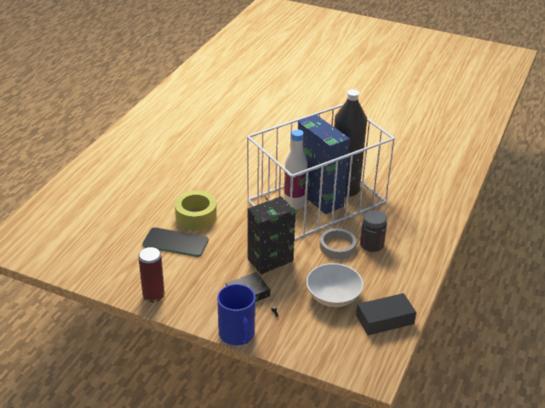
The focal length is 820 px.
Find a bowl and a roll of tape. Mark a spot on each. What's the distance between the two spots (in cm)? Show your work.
Bowl: pixel (335, 285), depth ≈ 199.9 cm
Roll of tape: pixel (195, 217), depth ≈ 213.5 cm
Difference in the image plane ≈ 39.1 cm
Depth difference = 213.5 - 199.9 = 13.6 cm
Distance = √(difference in the image plane² + depth difference²) = √(39.1² + 13.6²) = 41.4 cm
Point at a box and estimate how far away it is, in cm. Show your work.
Position in the image: (386, 314)
Edge pixels: (359, 320), (413, 307)
Size in the image = √((413 - 359)² + (320 - 307)²) = 56 px
True size ≈ 12.8 cm
Distance from the camera = focal length · true size / size in the image = 820 · 12.8 / 56 = 187.4 cm
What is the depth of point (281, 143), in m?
2.499
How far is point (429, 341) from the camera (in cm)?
268.2
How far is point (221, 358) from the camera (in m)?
2.608
